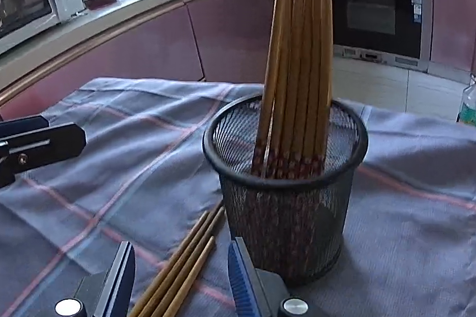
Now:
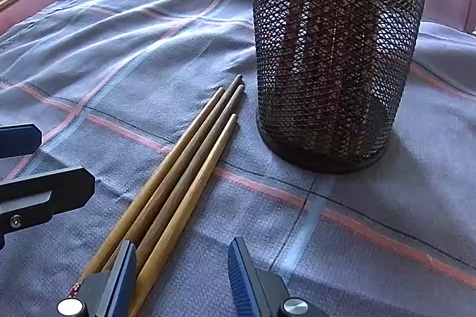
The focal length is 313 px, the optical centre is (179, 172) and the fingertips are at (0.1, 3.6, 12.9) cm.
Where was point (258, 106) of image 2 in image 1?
[231, 231]
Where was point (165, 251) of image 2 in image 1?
out of view
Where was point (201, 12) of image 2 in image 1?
[200, 121]
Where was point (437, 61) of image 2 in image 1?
[402, 163]
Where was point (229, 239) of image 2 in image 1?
out of view
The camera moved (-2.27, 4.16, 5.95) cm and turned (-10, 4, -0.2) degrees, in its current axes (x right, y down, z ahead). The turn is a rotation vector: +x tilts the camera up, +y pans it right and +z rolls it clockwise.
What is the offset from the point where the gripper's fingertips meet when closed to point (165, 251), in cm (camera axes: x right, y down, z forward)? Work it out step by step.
Match in image 1: out of view, so can't triangulate
Depth by eye ~ 13.3 cm
Right of the camera = (x - centre x) * depth / focal length = (165 - 179) * 13.3 / 313 = -0.6 cm
Down from the camera = (y - centre y) * depth / focal length = (251 - 172) * 13.3 / 313 = 3.4 cm
Offset = (right, down, depth) - fingertips = (-0.6, 3.4, 13.3) - (0.1, 3.6, 12.9) = (-0.7, -0.2, 0.4) cm
Between the fingers? yes
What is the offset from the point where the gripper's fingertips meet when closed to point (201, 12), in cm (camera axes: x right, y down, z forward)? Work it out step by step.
Match in image 1: (200, 121)
Lens distortion: too large to triangulate
Depth by eye ~ 28.7 cm
Right of the camera ~ 2.2 cm
Down from the camera ~ -16.3 cm
Offset = (right, down, depth) - fingertips = (2.2, -16.3, 28.7) - (0.1, 3.6, 12.9) = (2.1, -19.9, 15.8) cm
Between the fingers? no
